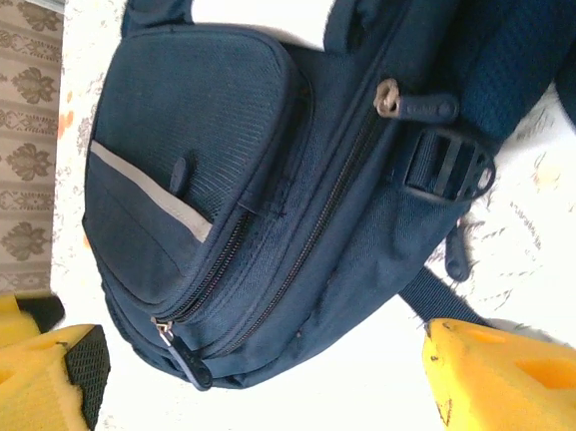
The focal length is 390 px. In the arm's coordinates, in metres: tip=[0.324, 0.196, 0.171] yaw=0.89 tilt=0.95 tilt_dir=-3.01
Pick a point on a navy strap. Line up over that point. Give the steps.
Navy strap: pixel (432, 300)
Spot straight below the gripper: (473, 288)
Gap right in the image ≈ -0.022 m
Gap up in the image ≈ -0.008 m
Image right, in the arm's axes = (cos(yaw), sin(yaw)) = (cos(0.89), sin(0.89)) = (0.629, 0.777)
Image up, in the arm's axes = (-sin(yaw), cos(yaw)) = (-0.777, 0.629)
Move = gap right × image right + gap up × image up = -0.022 × (0.629, 0.777) + (-0.008) × (-0.777, 0.629) = (-0.008, -0.022) m
New position = tip + move = (0.324, 0.196) + (-0.008, -0.022) = (0.316, 0.174) m
Length of the move = √((-0.008)² + (-0.022)²) = 0.023 m
Already lined up (within 0.02 m)? 0.023 ≥ 0.02, so no
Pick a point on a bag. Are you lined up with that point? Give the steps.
Bag: pixel (278, 182)
Spot straight below the gripper: (473, 288)
Gap right in the image ≈ -0.053 m
Gap up in the image ≈ 0.052 m
Image right, in the arm's axes = (cos(yaw), sin(yaw)) = (cos(0.89), sin(0.89)) = (0.629, 0.777)
Image up, in the arm's axes = (-sin(yaw), cos(yaw)) = (-0.777, 0.629)
Move = gap right × image right + gap up × image up = -0.053 × (0.629, 0.777) + 0.052 × (-0.777, 0.629) = (-0.074, -0.008) m
New position = tip + move = (0.324, 0.196) + (-0.074, -0.008) = (0.250, 0.188) m
Length of the move = √((-0.074)² + (-0.008)²) = 0.074 m
Lined up (within 0.02 m)? 0.074 ≥ 0.02, so no
